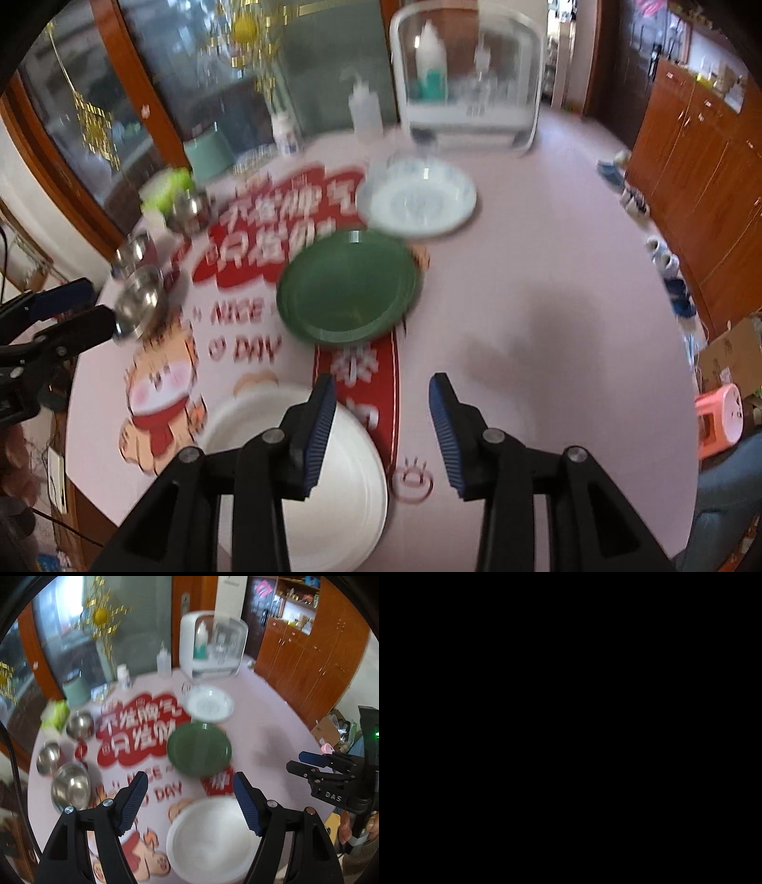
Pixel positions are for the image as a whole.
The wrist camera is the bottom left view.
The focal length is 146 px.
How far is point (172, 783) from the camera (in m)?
0.34
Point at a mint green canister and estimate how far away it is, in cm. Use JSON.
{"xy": [76, 692], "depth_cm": 44.0}
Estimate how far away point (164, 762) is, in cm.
37.5
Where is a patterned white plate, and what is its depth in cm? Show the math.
Location: (208, 705)
Endpoints: (182, 699), (233, 708)
Size in pixels = sqrt((233 - 182)^2 + (708 - 699)^2) = 52 px
Physical size ≈ 18.0 cm
Depth = focal length * physical size / size in pixels = 146 * 18.0 / 52 = 50.5 cm
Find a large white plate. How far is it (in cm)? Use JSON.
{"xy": [208, 839], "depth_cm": 26.5}
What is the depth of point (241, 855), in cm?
23.5
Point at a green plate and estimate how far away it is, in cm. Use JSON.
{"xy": [198, 749], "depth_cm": 39.6}
